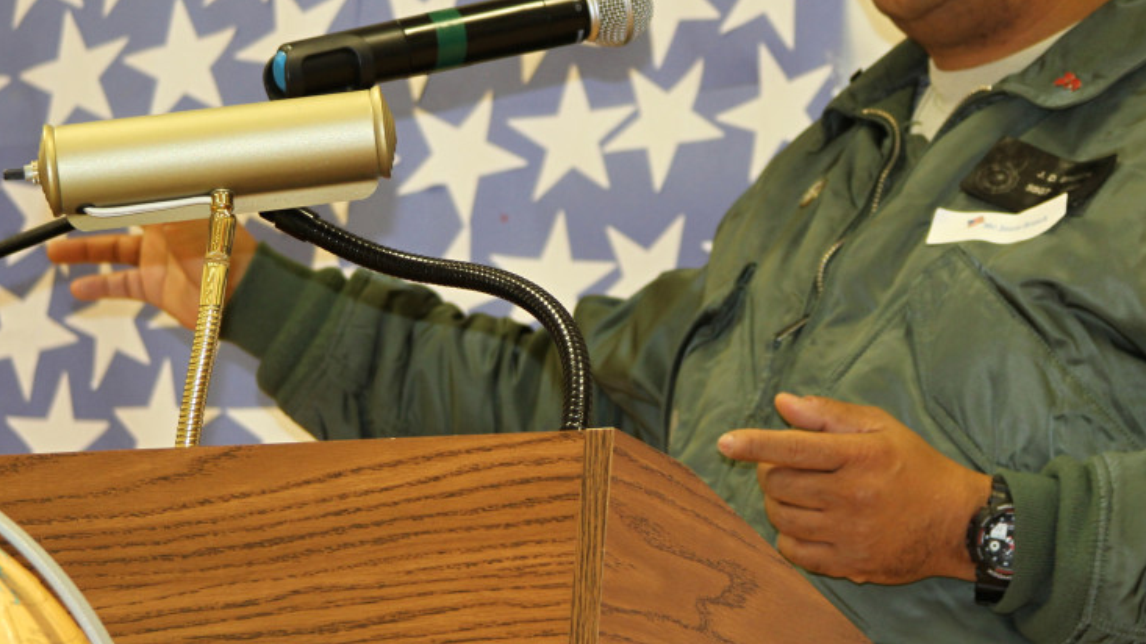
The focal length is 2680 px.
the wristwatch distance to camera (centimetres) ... 152
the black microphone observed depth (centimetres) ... 149
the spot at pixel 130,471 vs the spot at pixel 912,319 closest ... spot at pixel 130,471
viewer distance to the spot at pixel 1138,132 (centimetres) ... 187
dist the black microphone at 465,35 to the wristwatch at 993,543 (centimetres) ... 41
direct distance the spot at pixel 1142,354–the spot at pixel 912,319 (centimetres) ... 16
